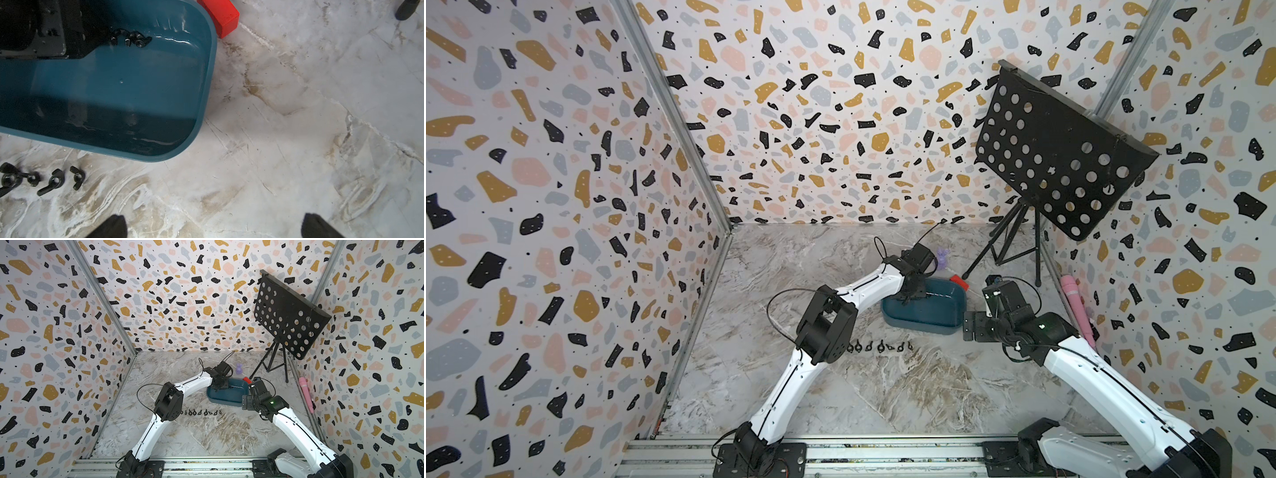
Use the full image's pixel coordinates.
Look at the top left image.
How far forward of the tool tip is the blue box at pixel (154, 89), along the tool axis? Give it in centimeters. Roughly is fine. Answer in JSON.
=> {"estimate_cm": 17}
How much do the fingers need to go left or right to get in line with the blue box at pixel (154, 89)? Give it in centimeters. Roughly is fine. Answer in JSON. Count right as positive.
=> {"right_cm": -8}
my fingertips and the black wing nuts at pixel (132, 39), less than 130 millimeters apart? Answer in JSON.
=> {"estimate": false}
